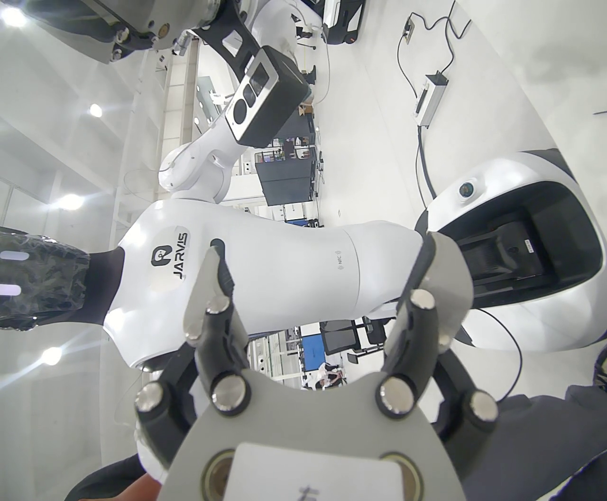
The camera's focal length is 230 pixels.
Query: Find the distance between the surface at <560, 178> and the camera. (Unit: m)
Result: 0.524 m
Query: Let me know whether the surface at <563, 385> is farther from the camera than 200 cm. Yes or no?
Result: no
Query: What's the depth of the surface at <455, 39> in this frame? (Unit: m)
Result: 1.097 m
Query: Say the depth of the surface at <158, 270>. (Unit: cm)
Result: 32.3 cm
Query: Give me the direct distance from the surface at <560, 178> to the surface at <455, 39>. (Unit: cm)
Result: 104.7 cm
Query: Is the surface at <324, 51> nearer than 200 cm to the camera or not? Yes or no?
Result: no
